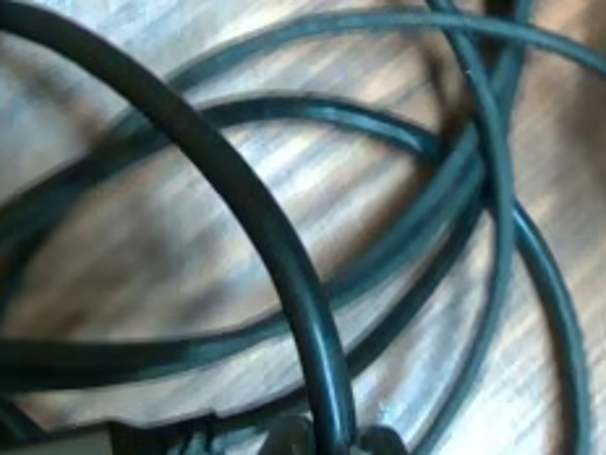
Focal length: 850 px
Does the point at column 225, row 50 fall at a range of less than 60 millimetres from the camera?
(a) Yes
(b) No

(b)

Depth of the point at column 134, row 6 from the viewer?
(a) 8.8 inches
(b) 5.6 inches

(b)

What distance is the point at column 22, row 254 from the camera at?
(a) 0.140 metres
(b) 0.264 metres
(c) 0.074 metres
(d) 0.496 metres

(a)

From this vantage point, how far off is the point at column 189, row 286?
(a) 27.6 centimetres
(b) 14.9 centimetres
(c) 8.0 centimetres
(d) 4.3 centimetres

(b)

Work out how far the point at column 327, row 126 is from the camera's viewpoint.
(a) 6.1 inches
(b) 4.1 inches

(a)

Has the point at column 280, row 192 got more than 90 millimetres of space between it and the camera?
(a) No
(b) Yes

(b)

